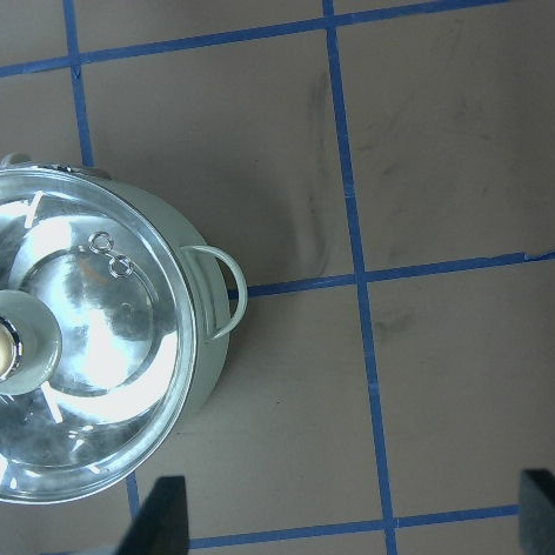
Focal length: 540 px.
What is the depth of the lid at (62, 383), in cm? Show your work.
Real size ~ 23.6 cm
Edges: (62, 172), (62, 500)
Size in pixels = 500 - 172 = 328 px
Depth = focal length * real size / size in pixels = 540 * 23.6 / 328 = 38.9 cm
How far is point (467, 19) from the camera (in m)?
0.49
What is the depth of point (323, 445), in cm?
52.2
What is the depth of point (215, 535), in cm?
53.1
